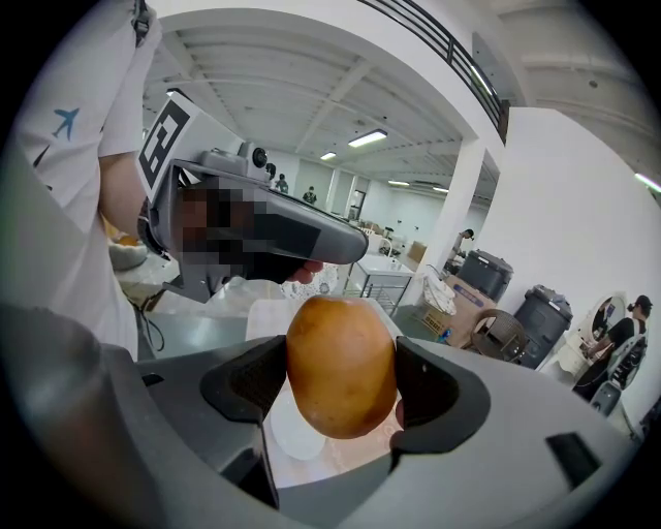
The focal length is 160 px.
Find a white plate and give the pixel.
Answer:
[291,437]

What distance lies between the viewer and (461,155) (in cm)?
128.9

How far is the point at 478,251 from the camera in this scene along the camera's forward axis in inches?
55.31

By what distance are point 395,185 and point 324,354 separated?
6.544 meters

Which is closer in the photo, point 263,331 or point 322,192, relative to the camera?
point 263,331

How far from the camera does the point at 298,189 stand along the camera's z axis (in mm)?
5432

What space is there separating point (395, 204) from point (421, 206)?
109.6 centimetres

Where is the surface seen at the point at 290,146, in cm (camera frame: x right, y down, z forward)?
(-147.9, -383.0, 429.0)

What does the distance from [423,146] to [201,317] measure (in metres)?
3.995

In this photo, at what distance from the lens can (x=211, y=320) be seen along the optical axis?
1121mm

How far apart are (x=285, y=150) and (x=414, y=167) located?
4269 millimetres

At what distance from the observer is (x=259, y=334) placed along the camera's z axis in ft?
1.506

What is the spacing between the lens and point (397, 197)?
572.2 cm

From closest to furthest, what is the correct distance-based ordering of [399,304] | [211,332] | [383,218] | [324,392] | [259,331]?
[324,392] → [259,331] → [211,332] → [399,304] → [383,218]

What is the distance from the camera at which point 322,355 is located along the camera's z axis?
0.071 metres

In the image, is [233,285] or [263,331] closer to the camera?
[263,331]

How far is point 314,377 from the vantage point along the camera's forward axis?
6.9 cm

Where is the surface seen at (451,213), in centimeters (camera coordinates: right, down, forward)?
(129.9, -56.3, 147.4)
